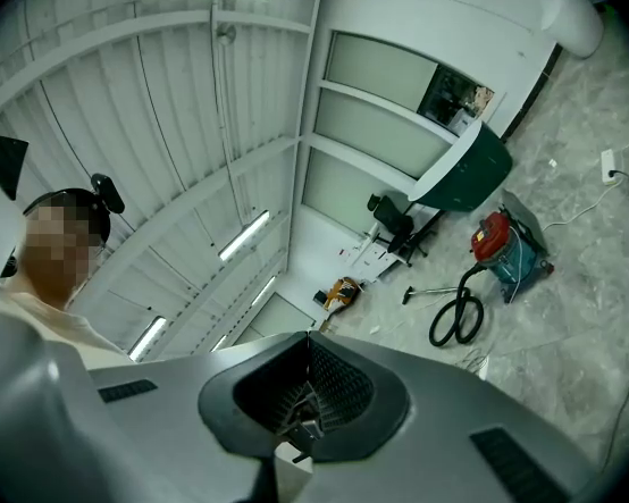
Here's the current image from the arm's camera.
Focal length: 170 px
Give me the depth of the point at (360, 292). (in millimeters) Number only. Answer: 4767
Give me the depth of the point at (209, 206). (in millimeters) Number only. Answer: 2077
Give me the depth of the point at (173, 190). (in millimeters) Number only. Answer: 1476
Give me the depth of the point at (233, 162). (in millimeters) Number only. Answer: 2000
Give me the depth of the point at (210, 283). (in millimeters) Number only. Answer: 3028
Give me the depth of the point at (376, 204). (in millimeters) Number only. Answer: 2964
